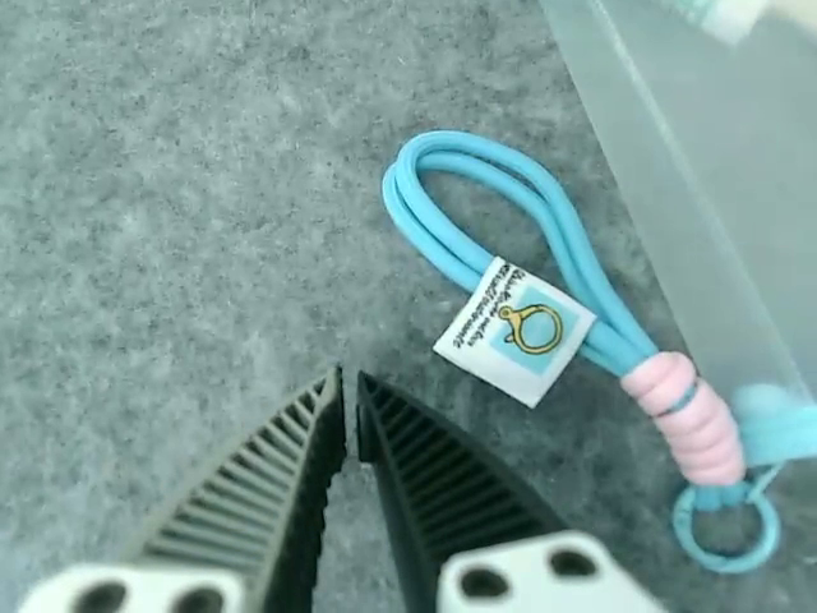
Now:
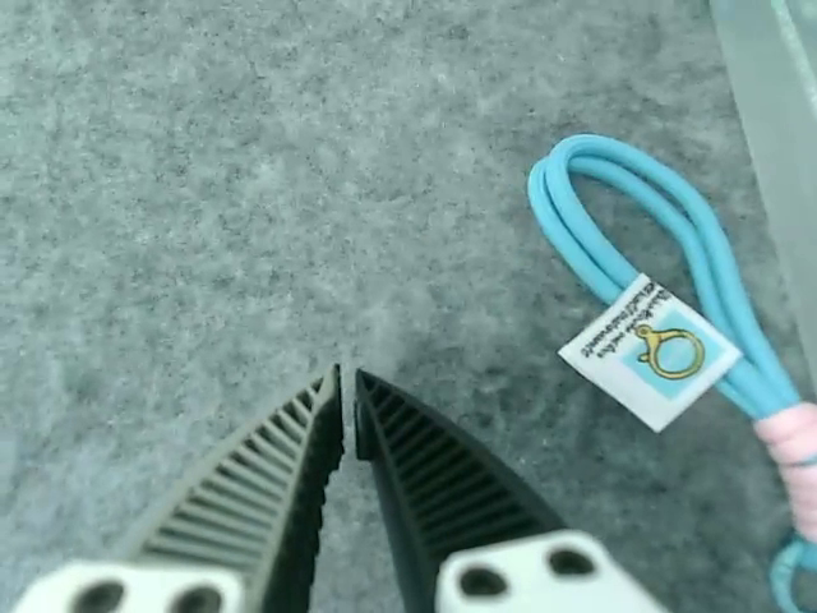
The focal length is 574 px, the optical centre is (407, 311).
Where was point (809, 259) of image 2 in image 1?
[660, 213]
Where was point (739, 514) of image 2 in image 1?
[634, 469]
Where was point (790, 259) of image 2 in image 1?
[642, 217]
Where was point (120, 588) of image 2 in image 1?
on the gripper
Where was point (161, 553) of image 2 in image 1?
on the gripper
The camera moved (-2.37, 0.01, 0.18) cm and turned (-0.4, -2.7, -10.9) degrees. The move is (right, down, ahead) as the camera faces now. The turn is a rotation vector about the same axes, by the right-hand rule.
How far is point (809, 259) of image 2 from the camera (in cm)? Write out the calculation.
Match in image 1: (660, 213)
Lens distortion: small
Without the rotation = (660, 213) rotated by (0.4, 2.7, 10.9) degrees = (708, 260)
Shift in x = 708 - 809 = -101 px
Pixels from centre = 708 - 407 = 301 px
Depth = (focal length * move right - pixels from centre * move ahead) / shift = (574 * (-2.37) - 301 * 0.18) / (-101) = (-1360.38 - 54.18) / (-101) = -1414.56 / (-101) = 14.0 cm
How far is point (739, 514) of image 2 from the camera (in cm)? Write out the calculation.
Match in image 1: (634, 469)
Lens distortion: small
Without the rotation = (634, 469) rotated by (0.4, 2.7, 10.9) degrees = (631, 511)
Shift in x = 631 - 739 = -108 px
Pixels from centre = 631 - 407 = 224 px
Depth = (focal length * move right - pixels from centre * move ahead) / shift = (574 * (-2.37) - 224 * 0.18) / (-108) = (-1360.38 - 40.32) / (-108) = -1400.7 / (-108) = 13.0 cm
